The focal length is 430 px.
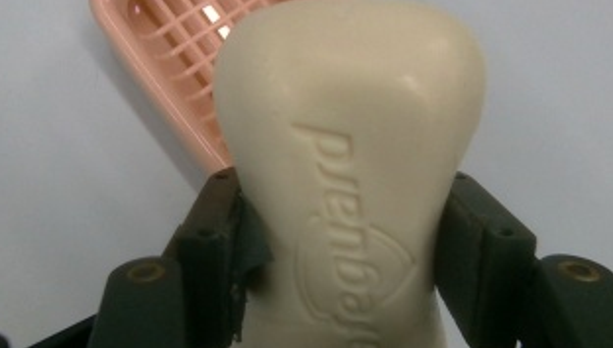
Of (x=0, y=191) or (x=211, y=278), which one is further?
(x=0, y=191)

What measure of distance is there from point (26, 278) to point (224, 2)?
0.134 meters

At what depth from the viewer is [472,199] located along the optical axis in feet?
0.278

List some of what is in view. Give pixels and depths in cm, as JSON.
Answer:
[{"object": "pink soap dish", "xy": [167, 0], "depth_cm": 16.6}, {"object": "cream soap bar", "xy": [350, 189], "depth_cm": 7.4}]

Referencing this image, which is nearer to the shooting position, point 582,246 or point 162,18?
point 162,18

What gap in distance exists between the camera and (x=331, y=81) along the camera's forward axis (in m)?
0.070

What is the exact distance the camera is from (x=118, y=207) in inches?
6.76

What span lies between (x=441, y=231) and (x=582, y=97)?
0.178 meters

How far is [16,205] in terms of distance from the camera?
0.165 metres

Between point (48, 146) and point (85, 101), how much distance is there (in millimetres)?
23

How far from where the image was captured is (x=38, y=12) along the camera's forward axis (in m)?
0.171

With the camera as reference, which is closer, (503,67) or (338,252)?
(338,252)

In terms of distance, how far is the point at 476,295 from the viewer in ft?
0.245

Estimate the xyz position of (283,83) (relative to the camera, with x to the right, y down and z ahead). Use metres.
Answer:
(-0.004, -0.015, 0.071)

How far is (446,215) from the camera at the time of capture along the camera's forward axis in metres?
0.085

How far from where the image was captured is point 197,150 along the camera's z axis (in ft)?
0.503

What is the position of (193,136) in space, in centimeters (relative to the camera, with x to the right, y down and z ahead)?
(-4.1, -1.3, 15.2)

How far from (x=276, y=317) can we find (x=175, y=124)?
9.4cm
